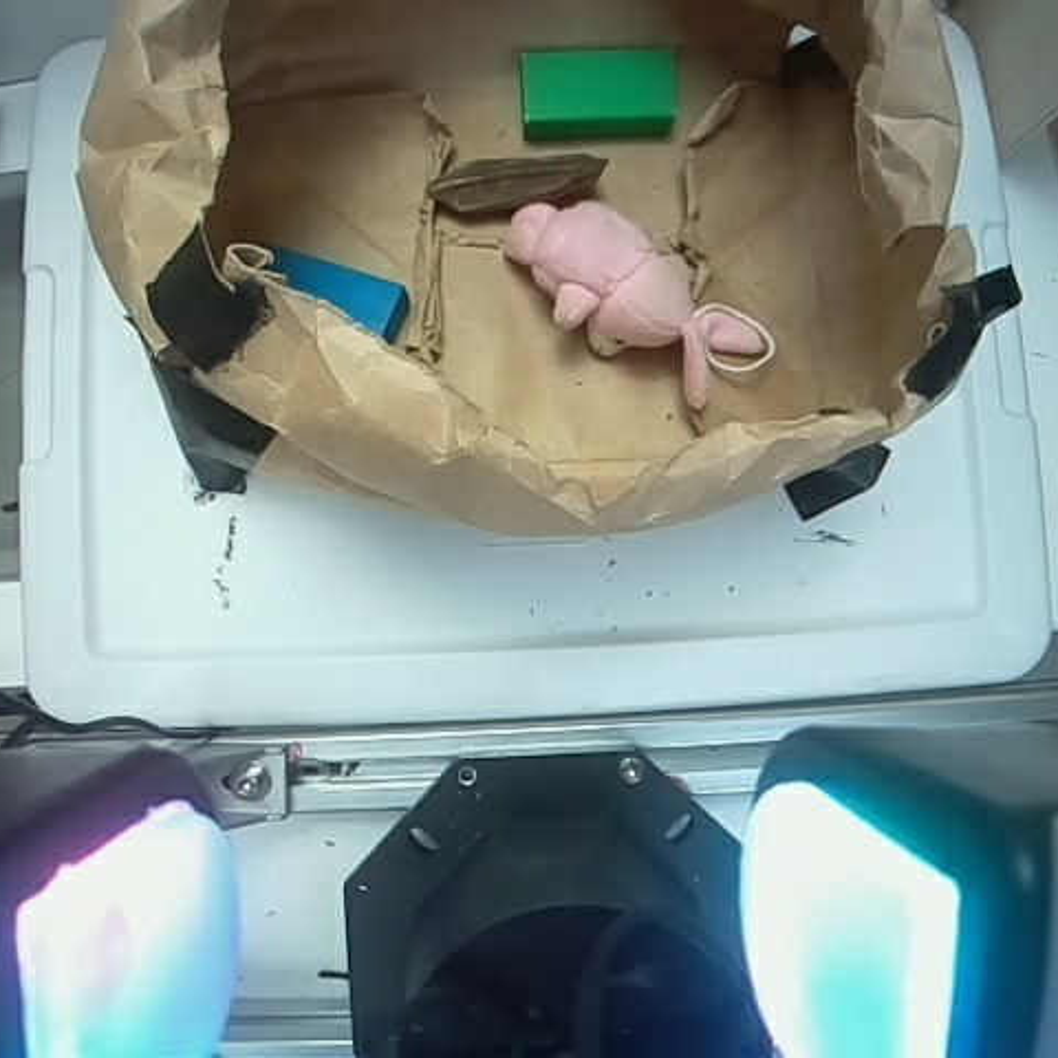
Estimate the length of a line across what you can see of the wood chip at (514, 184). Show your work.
Actual size ~ 6.8 cm
Endpoints: (426, 193), (599, 176)
Apparent size = sqrt((599 - 426)**2 + (193 - 176)**2) = 174 px
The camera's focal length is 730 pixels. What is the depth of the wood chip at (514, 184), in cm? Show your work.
Distance from the camera = focal length * actual size / apparent size = 730 * 6.8 / 174 = 28.5 cm
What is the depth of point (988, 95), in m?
0.289
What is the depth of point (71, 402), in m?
0.294
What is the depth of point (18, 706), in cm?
28.3
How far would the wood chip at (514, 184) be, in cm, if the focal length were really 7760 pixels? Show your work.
Distance from the camera = focal length * actual size / apparent size = 7760 * 6.8 / 174 = 303.3 cm
